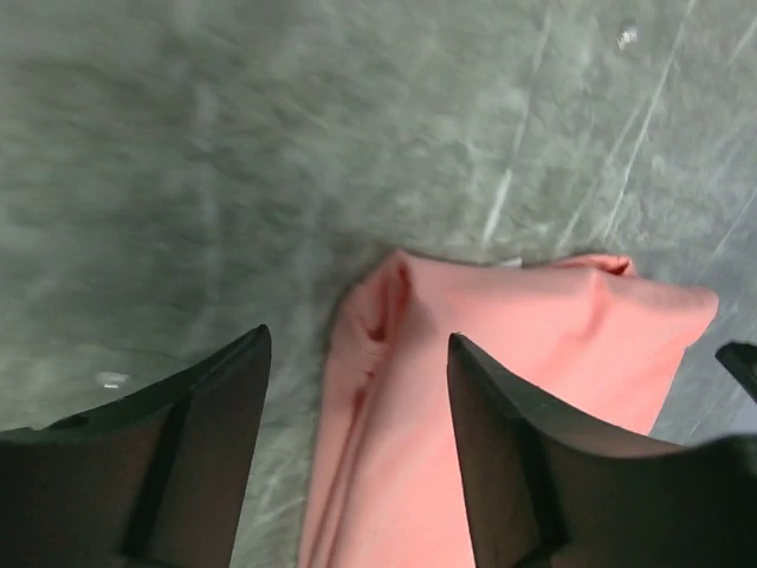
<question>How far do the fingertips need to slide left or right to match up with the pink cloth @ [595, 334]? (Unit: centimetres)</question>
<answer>right 12.0</answer>
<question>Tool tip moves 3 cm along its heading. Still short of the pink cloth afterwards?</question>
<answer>Yes</answer>
